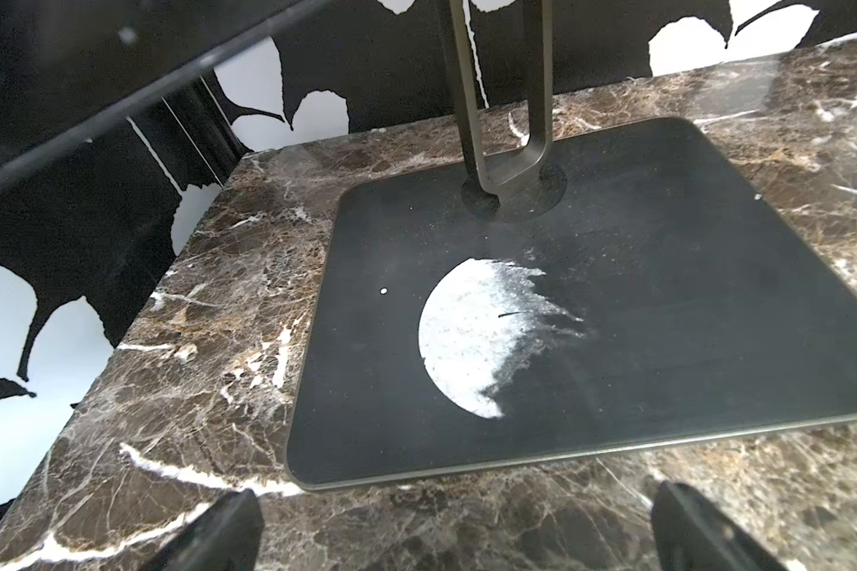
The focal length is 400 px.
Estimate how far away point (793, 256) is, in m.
0.190
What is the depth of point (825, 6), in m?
0.358
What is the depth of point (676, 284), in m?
0.193
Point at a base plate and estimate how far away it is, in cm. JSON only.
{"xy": [679, 329], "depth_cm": 17.8}
